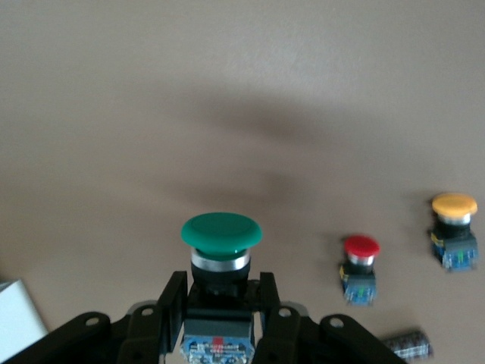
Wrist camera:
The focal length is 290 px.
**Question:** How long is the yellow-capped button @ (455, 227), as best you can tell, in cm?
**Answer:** 8.6 cm

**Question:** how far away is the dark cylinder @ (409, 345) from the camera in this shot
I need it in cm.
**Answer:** 37.1 cm

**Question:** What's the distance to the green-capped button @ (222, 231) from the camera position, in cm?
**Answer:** 15.3 cm

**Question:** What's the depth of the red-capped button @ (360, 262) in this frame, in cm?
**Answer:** 33.2 cm

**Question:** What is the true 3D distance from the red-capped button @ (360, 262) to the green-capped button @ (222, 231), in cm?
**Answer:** 23.9 cm

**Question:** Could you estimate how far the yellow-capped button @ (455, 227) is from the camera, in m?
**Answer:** 0.310 m

